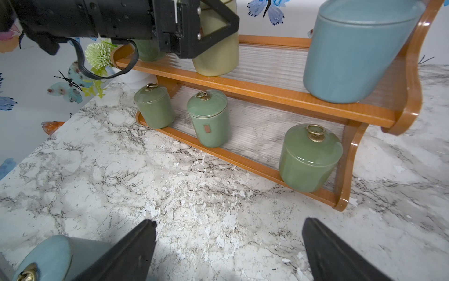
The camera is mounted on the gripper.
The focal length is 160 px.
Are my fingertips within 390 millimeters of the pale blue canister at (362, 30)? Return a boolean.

True

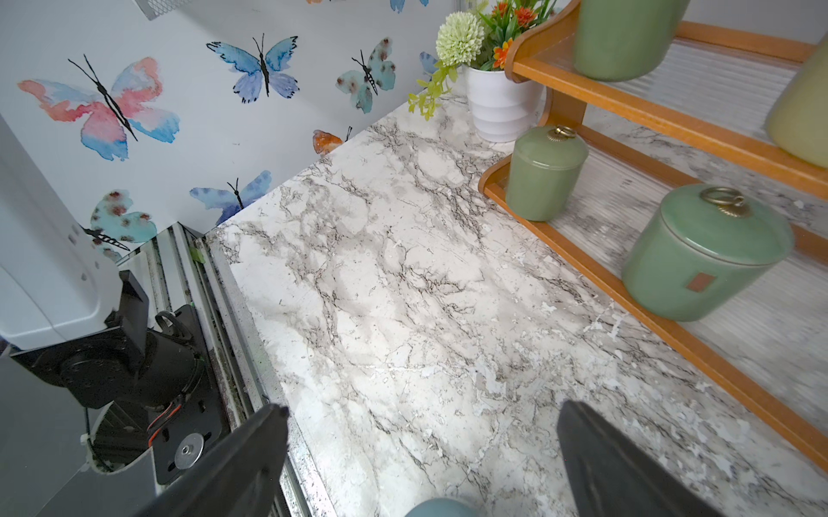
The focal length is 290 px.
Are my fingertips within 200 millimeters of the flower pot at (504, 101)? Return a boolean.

False

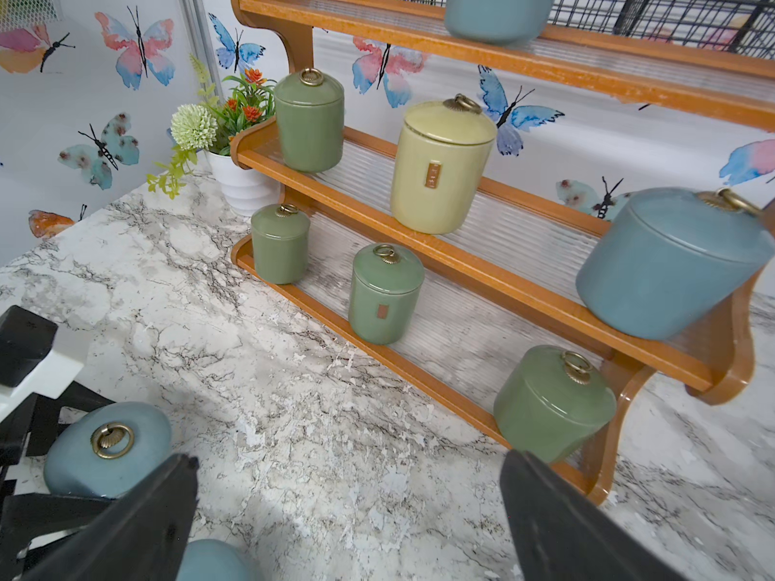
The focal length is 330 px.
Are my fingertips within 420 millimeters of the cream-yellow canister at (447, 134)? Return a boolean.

True

